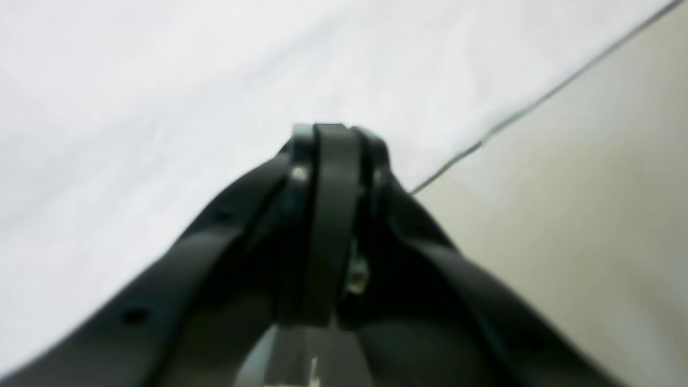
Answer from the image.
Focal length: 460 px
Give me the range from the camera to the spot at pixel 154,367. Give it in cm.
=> 5.4 centimetres.
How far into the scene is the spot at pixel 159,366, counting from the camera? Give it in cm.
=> 5.5 centimetres.
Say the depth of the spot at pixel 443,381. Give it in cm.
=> 7.2 centimetres.
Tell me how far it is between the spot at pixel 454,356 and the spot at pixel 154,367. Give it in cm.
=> 4.3 centimetres.
